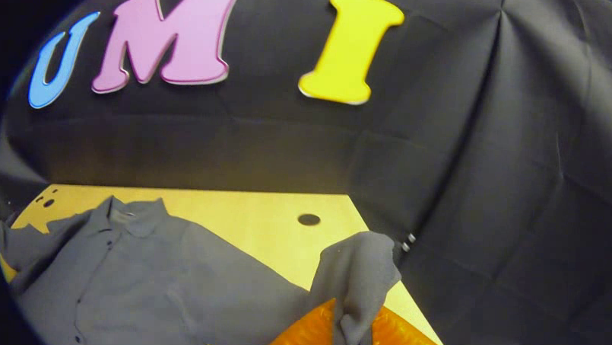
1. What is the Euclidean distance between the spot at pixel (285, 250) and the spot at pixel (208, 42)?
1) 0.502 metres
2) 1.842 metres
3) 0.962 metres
1
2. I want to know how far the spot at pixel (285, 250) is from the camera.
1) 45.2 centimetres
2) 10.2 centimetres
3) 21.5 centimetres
1
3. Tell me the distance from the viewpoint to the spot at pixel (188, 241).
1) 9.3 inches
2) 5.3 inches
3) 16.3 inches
3
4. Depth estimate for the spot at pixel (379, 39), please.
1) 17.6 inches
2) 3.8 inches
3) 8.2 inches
1
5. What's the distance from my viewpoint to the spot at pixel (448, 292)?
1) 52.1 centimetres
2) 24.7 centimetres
1
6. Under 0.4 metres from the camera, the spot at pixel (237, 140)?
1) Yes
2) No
2
